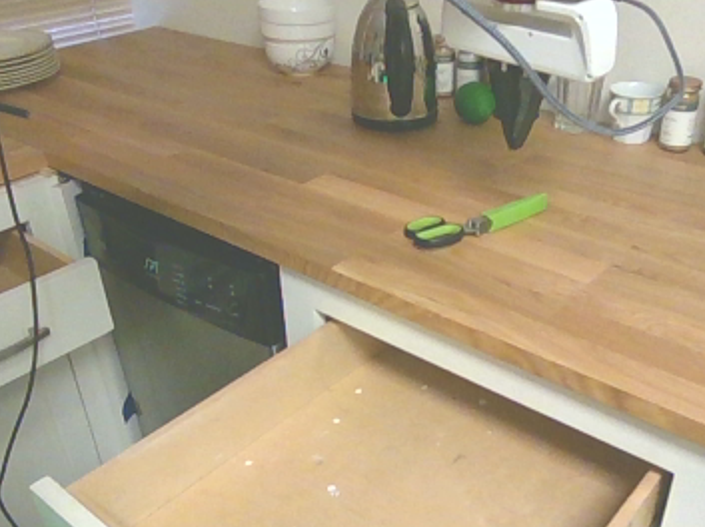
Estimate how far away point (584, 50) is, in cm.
73.0
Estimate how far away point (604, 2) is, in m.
0.711
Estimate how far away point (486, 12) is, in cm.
79.6
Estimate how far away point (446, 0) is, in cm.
82.4
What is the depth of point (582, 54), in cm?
73.3
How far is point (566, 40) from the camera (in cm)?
74.0
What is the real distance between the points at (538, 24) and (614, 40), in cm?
7.5
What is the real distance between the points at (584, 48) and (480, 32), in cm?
12.7
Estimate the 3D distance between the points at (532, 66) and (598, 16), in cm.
9.6
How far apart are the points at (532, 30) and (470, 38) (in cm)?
8.2
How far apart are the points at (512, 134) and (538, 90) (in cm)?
5.6
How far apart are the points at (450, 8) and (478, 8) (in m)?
0.037
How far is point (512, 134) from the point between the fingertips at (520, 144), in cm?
1.8
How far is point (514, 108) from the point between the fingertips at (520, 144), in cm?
4.6
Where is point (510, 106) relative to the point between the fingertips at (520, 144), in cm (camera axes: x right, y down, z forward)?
-1.5, -3.5, -2.8
